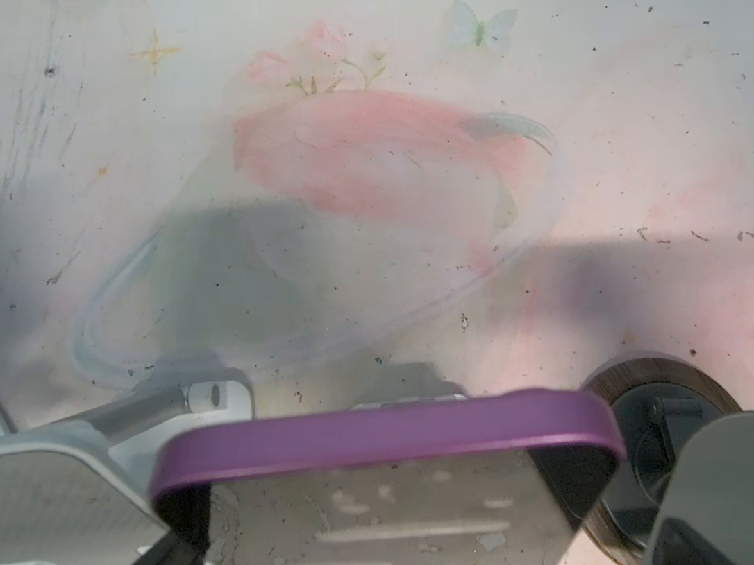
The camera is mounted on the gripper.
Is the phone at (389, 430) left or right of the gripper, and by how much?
5 mm left
